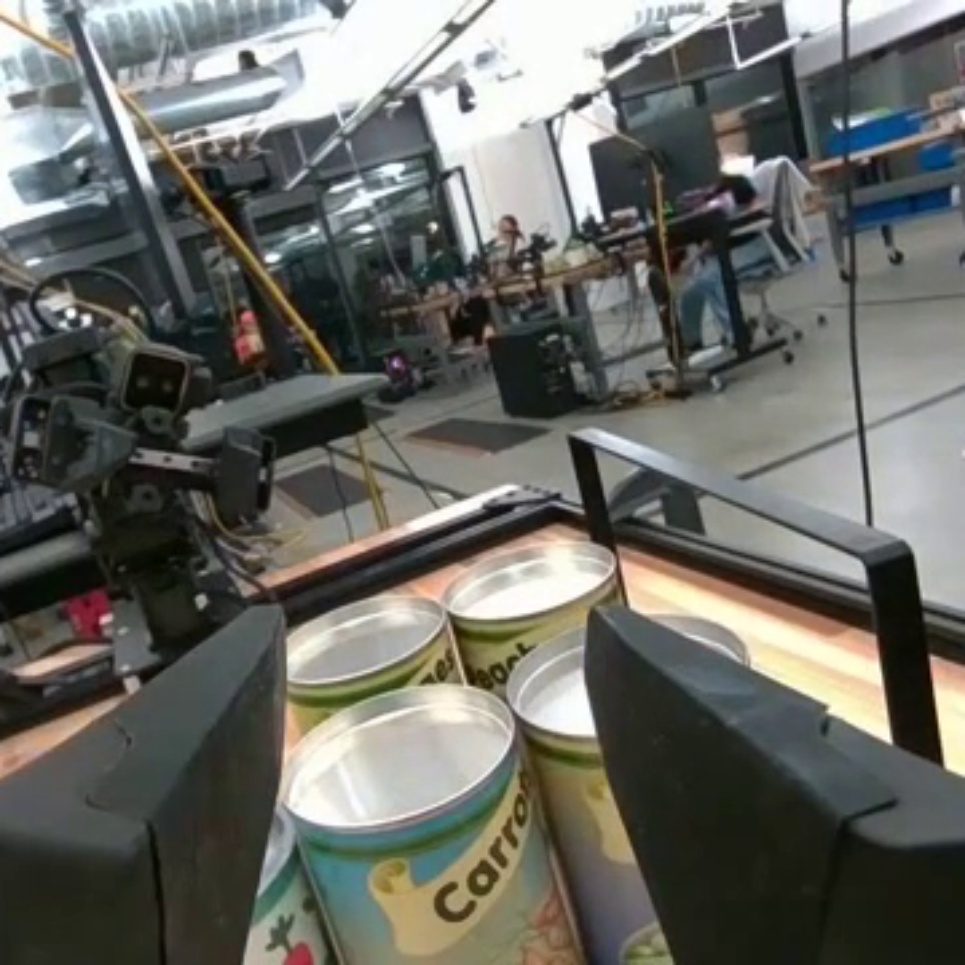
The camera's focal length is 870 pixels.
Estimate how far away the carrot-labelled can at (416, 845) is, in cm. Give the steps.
Real size ~ 6.5 cm
Edge pixels: (307, 875), (543, 812)
Apparent size = sqrt((543 - 307)**2 + (875 - 812)**2) = 244 px
Depth = focal length * real size / apparent size = 870 * 6.5 / 244 = 23.2 cm
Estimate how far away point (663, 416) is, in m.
4.152
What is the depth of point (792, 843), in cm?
6.5
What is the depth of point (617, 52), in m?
4.938
